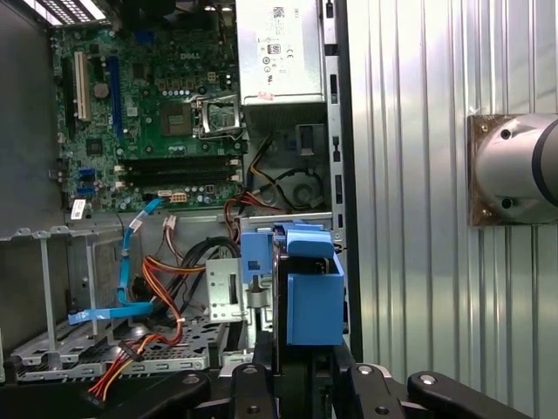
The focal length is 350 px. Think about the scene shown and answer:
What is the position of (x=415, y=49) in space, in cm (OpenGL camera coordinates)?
(19.4, 23.5, -48.7)

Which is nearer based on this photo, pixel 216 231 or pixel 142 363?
pixel 142 363

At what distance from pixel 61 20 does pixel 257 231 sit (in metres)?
0.376

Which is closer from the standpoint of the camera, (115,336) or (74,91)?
(115,336)

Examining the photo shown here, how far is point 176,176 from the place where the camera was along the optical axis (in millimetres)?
451

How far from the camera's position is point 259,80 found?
12.60 inches

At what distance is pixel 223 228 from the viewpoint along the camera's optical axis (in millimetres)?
472

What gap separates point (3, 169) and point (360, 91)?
0.442 meters

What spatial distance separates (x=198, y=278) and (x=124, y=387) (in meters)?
0.180

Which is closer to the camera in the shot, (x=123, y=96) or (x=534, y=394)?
(x=123, y=96)

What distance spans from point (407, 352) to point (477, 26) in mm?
482

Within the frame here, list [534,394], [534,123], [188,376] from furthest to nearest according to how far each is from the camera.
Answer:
[534,394], [534,123], [188,376]

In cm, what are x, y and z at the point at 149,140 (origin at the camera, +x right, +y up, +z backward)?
(-17.1, 9.8, -45.4)

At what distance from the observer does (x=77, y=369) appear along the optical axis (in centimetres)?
31.3

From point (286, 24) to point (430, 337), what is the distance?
0.454 meters

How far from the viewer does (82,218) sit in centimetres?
46.0

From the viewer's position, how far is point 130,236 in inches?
16.19

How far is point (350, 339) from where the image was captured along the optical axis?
32.1 centimetres

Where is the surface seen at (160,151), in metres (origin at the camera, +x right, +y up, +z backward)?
(-0.157, 0.083, -0.455)

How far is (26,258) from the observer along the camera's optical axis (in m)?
0.380

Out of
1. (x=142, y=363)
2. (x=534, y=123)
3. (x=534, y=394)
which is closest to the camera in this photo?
(x=142, y=363)

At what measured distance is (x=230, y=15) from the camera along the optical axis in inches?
16.90

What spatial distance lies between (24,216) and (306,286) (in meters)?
0.395
